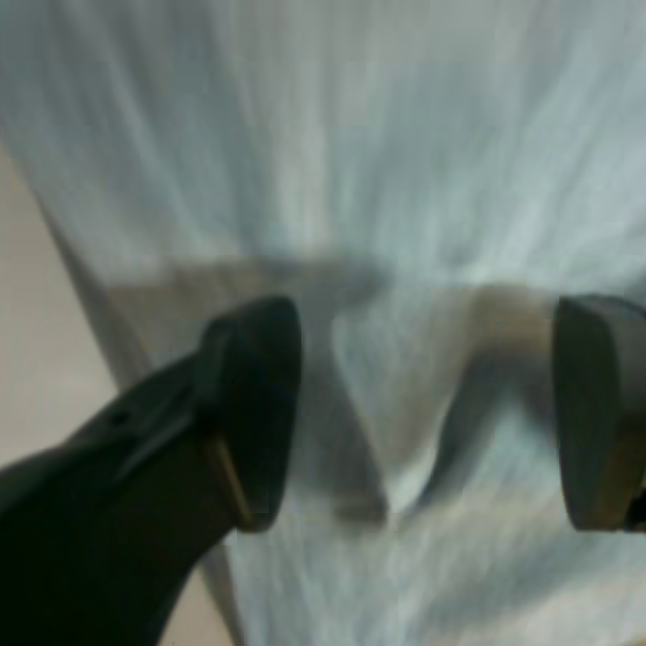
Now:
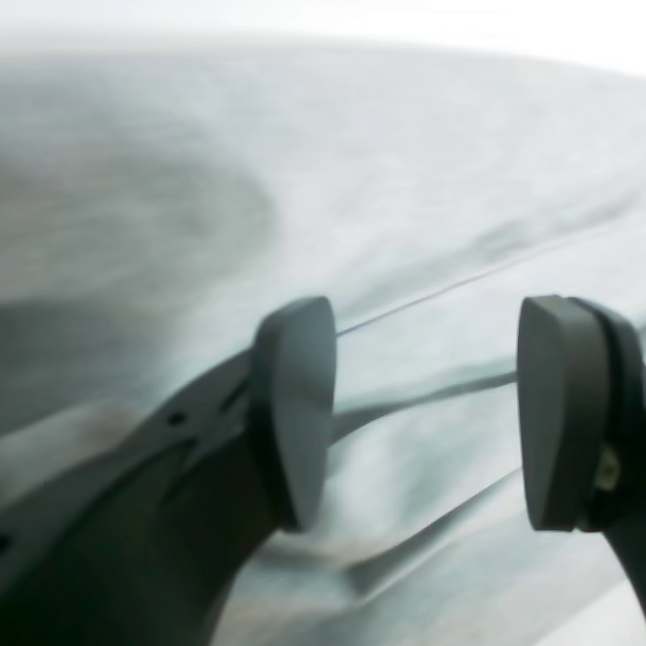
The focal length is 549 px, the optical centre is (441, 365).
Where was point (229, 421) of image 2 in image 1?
on the gripper
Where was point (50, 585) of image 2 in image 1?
on the gripper
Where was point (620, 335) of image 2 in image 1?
on the gripper
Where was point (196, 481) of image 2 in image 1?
on the gripper
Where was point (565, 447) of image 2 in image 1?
on the gripper
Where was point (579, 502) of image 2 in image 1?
on the gripper
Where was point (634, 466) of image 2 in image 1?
on the gripper
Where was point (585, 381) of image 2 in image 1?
on the gripper
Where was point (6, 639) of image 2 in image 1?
on the gripper
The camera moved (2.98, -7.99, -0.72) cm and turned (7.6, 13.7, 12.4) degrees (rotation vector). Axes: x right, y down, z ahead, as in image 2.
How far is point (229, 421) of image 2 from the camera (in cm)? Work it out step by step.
Match in image 1: it moves with the camera, so can't triangulate
Estimated depth ~ 8.2 cm
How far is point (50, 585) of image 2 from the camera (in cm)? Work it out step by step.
Match in image 1: it moves with the camera, so can't triangulate
Estimated depth ~ 5.4 cm
